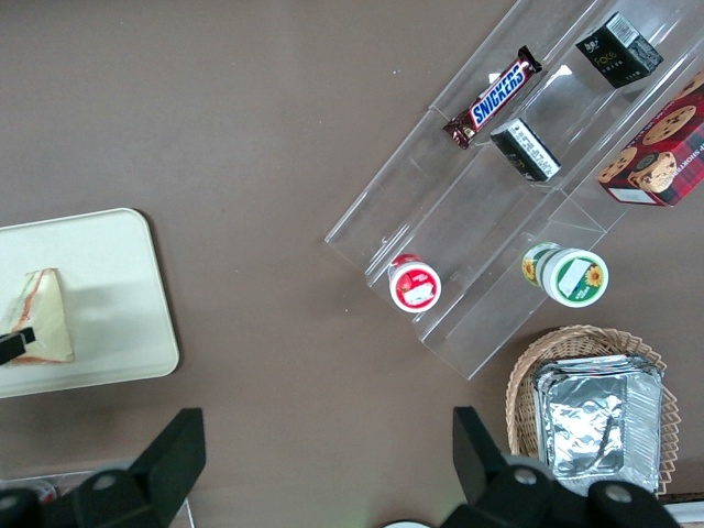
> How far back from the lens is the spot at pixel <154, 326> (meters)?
0.646 meters.
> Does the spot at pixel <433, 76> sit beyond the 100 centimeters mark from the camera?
No.
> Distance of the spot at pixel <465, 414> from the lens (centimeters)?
12.9 centimeters.
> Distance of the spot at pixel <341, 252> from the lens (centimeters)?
The depth is 62.2 centimeters.
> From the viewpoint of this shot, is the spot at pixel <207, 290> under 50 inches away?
Yes.
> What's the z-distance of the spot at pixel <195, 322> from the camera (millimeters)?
Roughly 647 millimeters.
